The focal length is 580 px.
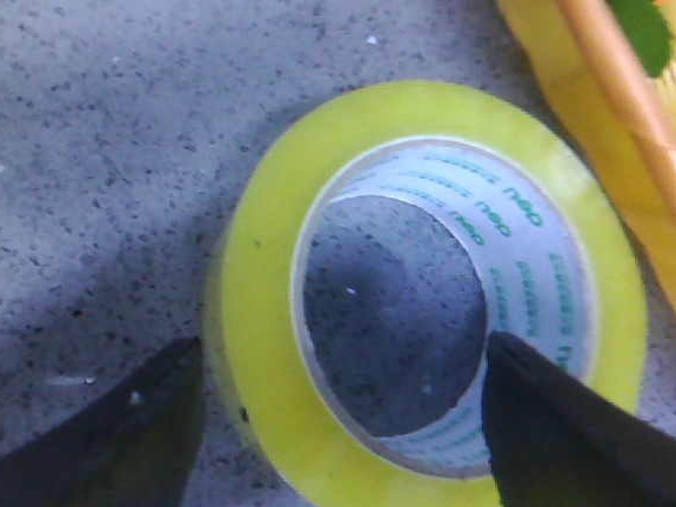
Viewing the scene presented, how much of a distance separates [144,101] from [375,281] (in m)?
0.089

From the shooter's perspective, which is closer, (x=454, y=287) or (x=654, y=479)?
(x=654, y=479)

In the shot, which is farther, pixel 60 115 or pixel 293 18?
pixel 293 18

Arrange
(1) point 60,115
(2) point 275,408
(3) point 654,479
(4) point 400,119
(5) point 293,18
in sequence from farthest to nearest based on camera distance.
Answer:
(5) point 293,18 → (1) point 60,115 → (4) point 400,119 → (2) point 275,408 → (3) point 654,479

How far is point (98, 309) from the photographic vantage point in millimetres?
159

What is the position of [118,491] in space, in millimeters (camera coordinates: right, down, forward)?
(-29, 31, 77)

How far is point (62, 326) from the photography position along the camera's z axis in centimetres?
15.6

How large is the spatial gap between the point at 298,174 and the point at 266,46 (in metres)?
0.074

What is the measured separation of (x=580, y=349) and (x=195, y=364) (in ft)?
0.332

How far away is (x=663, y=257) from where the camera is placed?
0.181m

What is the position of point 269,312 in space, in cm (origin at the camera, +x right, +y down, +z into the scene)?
(-1.5, 1.3, 12.4)

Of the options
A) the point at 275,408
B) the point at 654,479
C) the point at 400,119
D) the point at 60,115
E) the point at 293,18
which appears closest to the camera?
the point at 654,479

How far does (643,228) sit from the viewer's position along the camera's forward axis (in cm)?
18.4

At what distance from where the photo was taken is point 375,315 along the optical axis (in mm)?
183

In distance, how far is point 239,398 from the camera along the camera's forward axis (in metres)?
0.120

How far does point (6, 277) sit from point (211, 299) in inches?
2.20

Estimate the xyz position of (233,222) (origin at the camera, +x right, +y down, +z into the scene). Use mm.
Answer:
(-23, -7, 126)

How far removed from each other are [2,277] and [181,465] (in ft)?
0.286

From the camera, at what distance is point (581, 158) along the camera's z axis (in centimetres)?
20.8

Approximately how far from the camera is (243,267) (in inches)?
4.91

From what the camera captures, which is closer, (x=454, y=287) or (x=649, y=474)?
(x=649, y=474)

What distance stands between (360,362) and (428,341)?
2.4 cm

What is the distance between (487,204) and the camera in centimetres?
16.8
